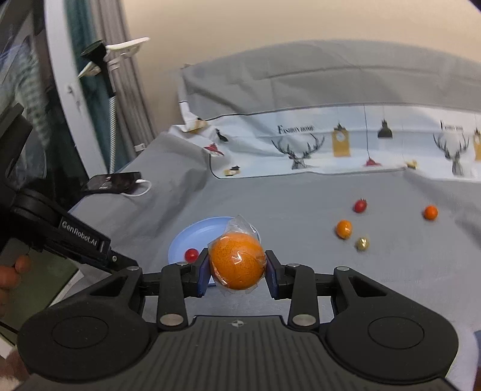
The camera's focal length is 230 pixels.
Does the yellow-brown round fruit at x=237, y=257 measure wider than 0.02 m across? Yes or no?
Yes

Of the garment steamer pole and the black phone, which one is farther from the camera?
The garment steamer pole

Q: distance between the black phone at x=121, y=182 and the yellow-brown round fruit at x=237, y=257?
0.449 m

